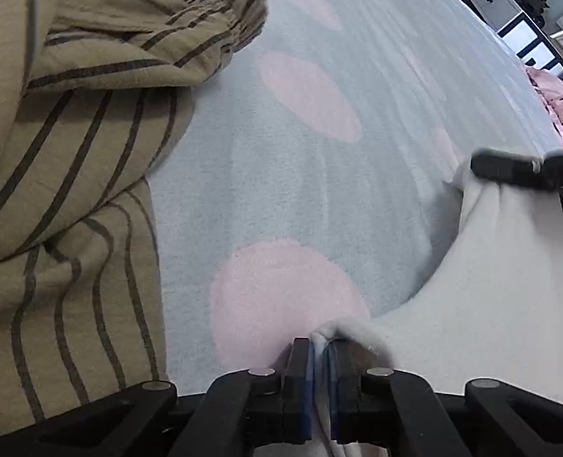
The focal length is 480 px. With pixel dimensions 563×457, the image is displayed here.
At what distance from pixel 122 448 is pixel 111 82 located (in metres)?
0.090

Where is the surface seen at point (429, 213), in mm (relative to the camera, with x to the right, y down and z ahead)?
(91, -9, 289)

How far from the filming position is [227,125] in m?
0.203

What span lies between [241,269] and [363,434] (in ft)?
0.262

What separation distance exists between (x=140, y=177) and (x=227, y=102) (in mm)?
85

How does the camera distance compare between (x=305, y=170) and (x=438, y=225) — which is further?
(x=438, y=225)

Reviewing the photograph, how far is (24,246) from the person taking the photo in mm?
92

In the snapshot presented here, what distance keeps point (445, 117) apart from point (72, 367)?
1.403 ft

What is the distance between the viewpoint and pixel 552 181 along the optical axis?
0.260m

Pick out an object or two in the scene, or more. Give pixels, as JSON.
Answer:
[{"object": "white garment", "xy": [501, 295]}]

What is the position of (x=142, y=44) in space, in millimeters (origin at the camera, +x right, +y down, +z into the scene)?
(-43, -56, 137)

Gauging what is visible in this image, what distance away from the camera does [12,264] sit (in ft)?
0.293

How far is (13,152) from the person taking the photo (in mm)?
95

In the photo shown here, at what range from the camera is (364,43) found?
0.404m

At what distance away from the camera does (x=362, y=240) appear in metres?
0.223

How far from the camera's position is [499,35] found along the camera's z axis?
4.828ft

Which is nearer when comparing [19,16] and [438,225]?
[19,16]

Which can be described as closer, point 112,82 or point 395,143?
point 112,82
